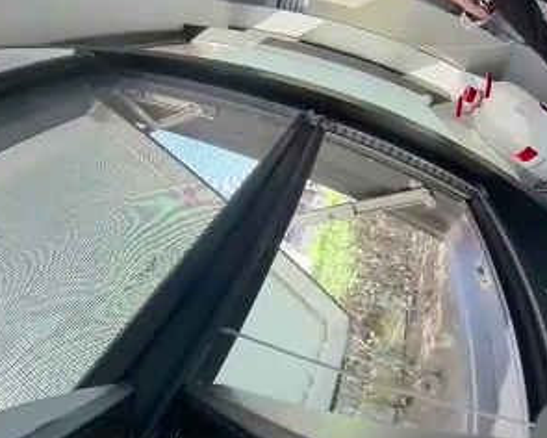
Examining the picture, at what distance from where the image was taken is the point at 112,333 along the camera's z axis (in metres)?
0.33

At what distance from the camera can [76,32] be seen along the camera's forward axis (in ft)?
3.53

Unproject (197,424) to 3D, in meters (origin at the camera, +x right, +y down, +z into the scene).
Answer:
(-0.020, 0.068, 0.078)

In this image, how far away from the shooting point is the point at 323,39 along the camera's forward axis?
2.63 m

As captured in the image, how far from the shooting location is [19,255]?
28.6 centimetres

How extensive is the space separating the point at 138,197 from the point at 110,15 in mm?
1488

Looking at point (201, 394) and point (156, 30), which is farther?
point (156, 30)

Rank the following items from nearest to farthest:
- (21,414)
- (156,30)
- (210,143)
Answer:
1. (21,414)
2. (210,143)
3. (156,30)

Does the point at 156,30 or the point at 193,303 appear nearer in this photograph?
the point at 193,303

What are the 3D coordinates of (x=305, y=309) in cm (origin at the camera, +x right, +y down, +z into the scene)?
(7.4, 19.2, 61.9)

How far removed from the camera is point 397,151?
0.45 metres

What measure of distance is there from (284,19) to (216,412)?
329.5 cm

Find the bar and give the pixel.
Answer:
(247,221)

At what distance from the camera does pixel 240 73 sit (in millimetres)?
479

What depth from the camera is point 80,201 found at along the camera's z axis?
1.326 feet

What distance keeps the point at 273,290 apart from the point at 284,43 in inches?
83.99

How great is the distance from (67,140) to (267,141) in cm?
39.8

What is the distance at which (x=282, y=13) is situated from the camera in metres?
2.65
